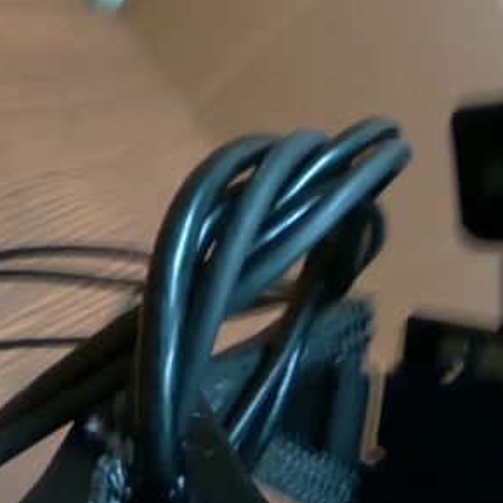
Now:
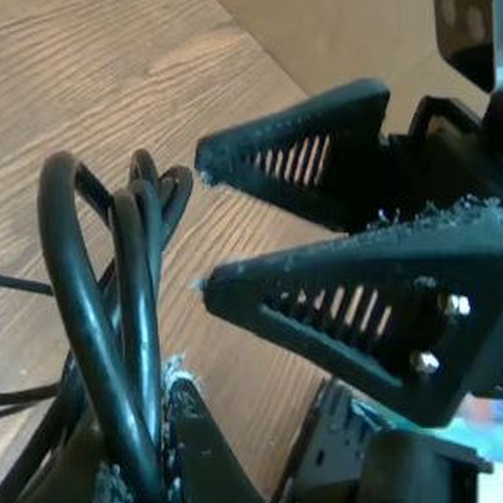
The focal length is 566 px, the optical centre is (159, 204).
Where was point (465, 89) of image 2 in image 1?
[464, 295]
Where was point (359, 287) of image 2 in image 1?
moved
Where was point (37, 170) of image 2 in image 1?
[42, 332]
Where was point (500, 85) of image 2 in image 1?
moved
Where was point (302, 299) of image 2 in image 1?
moved
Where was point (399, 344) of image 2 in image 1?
moved
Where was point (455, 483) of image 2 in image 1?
moved
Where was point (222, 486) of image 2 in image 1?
on the gripper
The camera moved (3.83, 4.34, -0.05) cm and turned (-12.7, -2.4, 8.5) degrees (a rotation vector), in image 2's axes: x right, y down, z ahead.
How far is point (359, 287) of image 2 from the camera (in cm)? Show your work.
In image 1: it moved, so can't triangulate
Depth by eye ≈ 15.2 cm
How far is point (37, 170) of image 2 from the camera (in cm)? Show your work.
In image 1: (42, 332)
Lens distortion: small
Corrected for the turn = (42, 332) rotated by (12.7, 2.4, -8.5) degrees = (80, 218)
Parallax in y = 218 − 170 = 48 px
Pixels from centre = 218 − 204 = 14 px
Depth = (focal length × move down − pixels from centre × move ahead) ÷ parallax = (566 × 4.34 − 14 × (-0.05)) ÷ 48 = (2456.44 − (-0.7)) ÷ 48 = 2457.14 ÷ 48 = 51.2 cm
